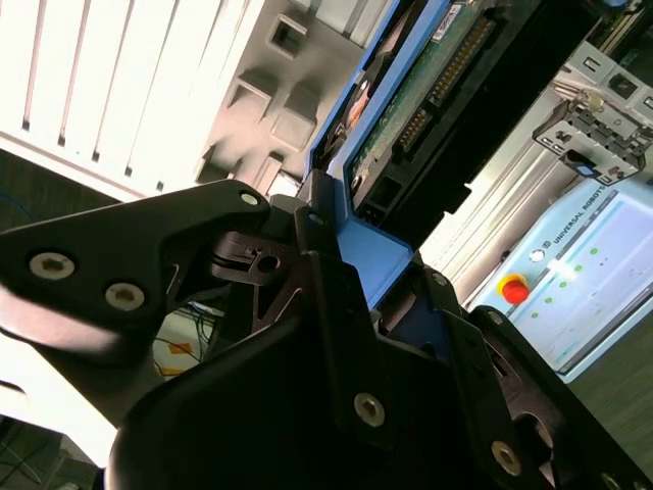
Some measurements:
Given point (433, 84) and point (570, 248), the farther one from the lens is point (570, 248).
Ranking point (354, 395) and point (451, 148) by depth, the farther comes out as point (451, 148).
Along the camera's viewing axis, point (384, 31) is 0.217 meters out.
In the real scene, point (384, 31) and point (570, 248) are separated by 0.393 meters, point to point.
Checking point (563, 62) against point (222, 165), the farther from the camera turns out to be point (222, 165).
